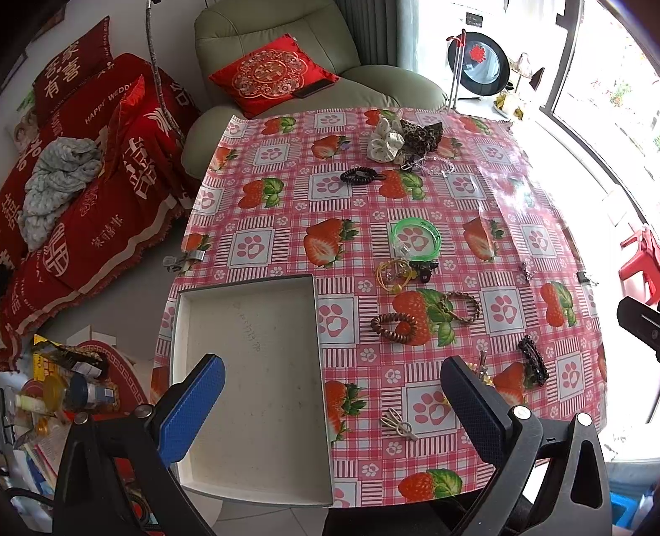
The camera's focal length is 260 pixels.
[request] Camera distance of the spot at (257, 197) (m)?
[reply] 0.454
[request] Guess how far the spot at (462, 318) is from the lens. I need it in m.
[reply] 0.308
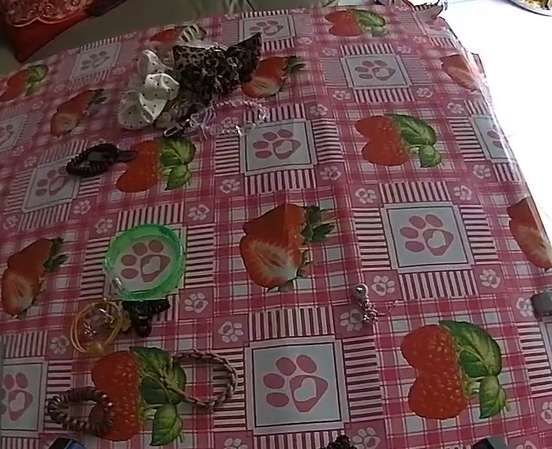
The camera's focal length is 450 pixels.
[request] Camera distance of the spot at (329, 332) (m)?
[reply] 0.342
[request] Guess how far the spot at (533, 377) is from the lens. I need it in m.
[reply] 0.304
